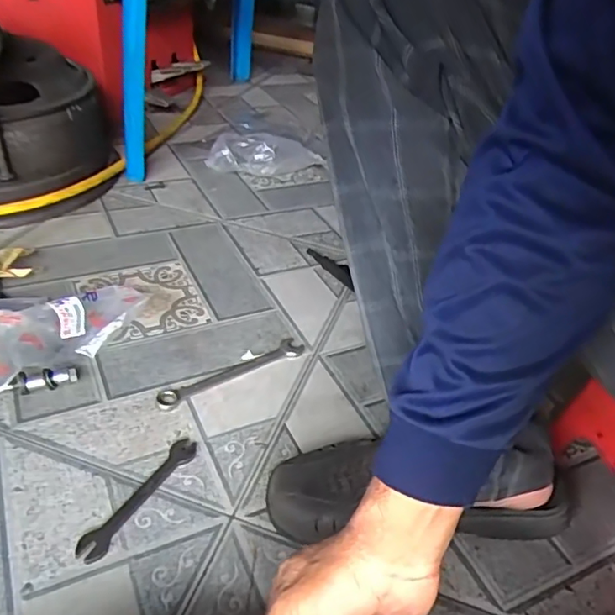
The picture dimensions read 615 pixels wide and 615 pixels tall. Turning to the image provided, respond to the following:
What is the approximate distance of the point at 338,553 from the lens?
32.2 cm

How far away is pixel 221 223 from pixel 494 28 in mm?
644

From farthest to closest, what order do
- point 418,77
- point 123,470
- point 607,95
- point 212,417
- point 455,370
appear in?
point 212,417
point 123,470
point 418,77
point 455,370
point 607,95

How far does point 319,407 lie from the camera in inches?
25.09

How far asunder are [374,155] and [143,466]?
372 millimetres

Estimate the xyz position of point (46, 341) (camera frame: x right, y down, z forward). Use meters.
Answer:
(-0.305, 0.040, 0.654)

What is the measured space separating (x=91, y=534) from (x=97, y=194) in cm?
64.6

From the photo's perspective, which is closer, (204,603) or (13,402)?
(204,603)

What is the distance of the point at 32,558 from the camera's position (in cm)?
47.2

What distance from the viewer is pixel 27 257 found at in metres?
0.807

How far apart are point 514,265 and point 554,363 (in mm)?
62

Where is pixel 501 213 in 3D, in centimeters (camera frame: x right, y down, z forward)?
(9.9, -4.8, 28.9)

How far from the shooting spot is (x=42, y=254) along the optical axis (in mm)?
829

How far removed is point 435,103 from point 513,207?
0.371ft

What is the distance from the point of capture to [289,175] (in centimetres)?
110.8

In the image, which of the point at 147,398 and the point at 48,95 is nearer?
the point at 147,398

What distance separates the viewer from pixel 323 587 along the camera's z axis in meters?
0.316

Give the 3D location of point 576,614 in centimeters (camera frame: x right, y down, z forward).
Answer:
(23.0, 26.3, 47.7)

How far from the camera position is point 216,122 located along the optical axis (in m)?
1.350

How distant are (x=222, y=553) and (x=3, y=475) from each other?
0.226 m

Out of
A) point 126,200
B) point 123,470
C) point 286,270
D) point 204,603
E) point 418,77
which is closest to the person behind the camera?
point 418,77

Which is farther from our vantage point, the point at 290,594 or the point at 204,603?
the point at 204,603

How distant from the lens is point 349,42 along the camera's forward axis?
1.272 feet
